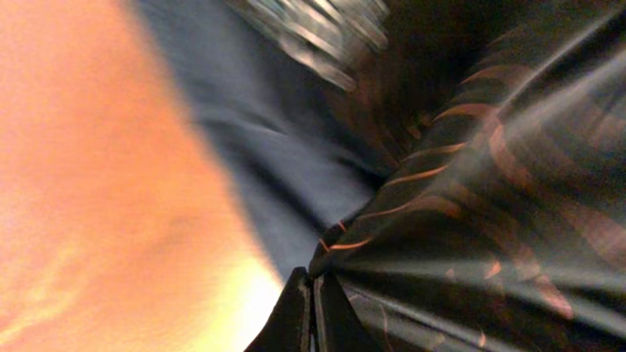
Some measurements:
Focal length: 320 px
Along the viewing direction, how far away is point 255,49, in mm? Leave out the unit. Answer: 187
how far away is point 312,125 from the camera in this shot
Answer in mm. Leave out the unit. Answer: 189
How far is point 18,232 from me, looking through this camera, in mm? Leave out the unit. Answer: 233
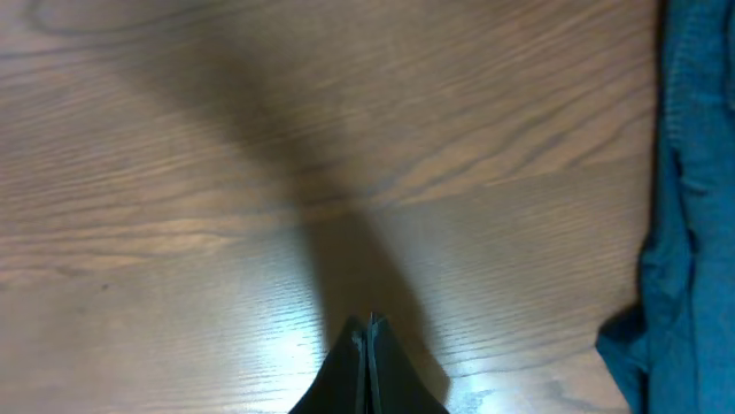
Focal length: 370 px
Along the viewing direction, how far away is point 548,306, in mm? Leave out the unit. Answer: 316
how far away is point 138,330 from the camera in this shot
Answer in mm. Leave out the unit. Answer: 371
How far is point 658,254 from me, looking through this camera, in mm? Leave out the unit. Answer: 286
